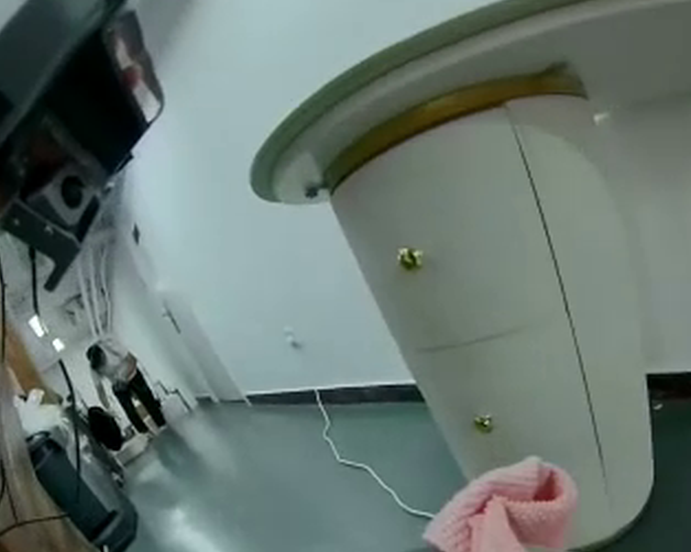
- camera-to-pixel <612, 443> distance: 0.316 m
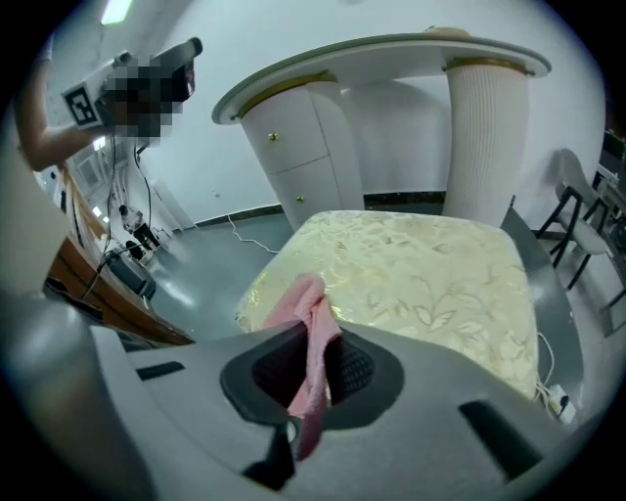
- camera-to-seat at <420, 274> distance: 0.132 m
